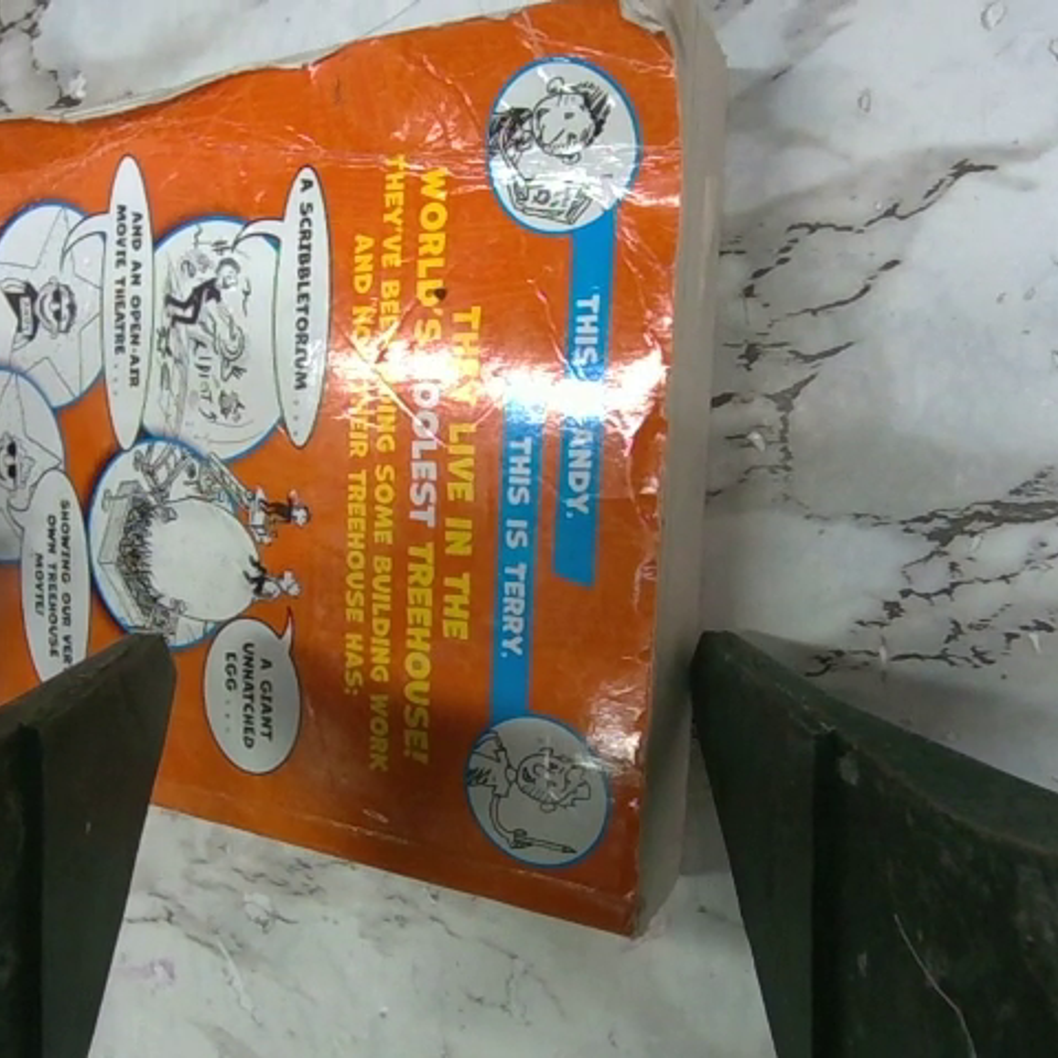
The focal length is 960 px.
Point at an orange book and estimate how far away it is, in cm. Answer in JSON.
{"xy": [272, 325], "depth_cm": 15.5}
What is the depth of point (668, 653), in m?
0.138
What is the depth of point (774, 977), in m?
0.115
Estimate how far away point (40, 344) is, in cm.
18.0
